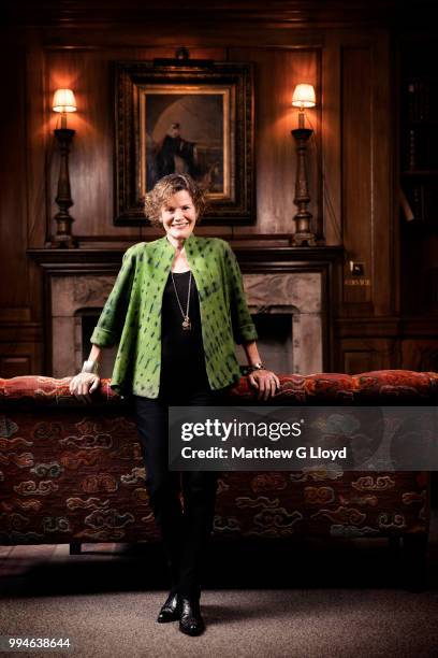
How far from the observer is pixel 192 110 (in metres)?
5.41

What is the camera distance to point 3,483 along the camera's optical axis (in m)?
2.53

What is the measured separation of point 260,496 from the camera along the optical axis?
2.57m

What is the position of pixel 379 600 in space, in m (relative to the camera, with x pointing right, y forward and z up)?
(0.55, 2.50, -0.92)

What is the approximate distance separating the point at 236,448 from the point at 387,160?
351cm

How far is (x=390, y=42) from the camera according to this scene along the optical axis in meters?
5.43

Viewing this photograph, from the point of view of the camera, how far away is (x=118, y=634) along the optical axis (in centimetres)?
223

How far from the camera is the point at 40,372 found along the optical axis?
17.4 feet

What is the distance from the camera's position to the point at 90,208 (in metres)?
5.39

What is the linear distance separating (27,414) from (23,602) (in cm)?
64

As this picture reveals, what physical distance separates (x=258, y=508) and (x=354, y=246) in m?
3.23

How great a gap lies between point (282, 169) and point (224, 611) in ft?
12.2

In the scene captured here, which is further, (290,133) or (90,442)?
(290,133)

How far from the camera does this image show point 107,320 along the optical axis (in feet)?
7.79

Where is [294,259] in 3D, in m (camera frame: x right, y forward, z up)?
(0.54, 5.26, 0.50)

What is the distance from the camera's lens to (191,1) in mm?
5312

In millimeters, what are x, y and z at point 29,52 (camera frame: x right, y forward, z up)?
(-1372, 5320, 2002)

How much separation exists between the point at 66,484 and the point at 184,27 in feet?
12.9

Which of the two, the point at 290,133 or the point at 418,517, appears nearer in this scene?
the point at 418,517

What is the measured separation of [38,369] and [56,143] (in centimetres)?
165

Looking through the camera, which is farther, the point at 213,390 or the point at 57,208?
the point at 57,208
